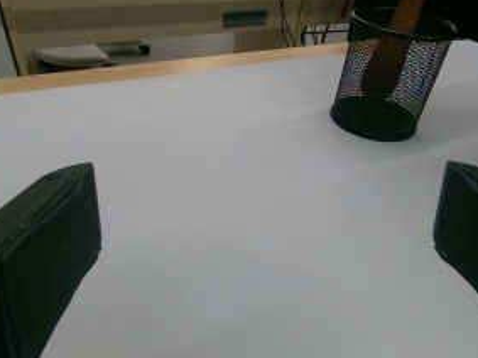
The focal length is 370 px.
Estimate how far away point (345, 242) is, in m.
0.226
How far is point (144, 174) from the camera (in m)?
0.270
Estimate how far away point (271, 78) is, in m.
0.435
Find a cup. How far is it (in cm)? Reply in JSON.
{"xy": [394, 58], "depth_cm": 29.3}
